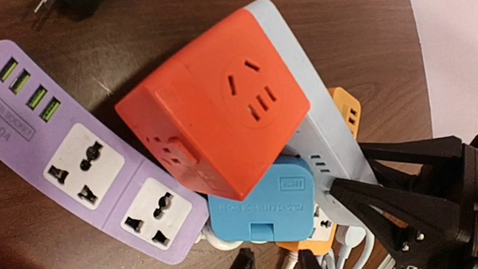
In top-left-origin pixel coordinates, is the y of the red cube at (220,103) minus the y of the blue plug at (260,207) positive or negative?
Negative.
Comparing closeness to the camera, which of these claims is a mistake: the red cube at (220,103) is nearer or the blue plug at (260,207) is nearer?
The blue plug is nearer.
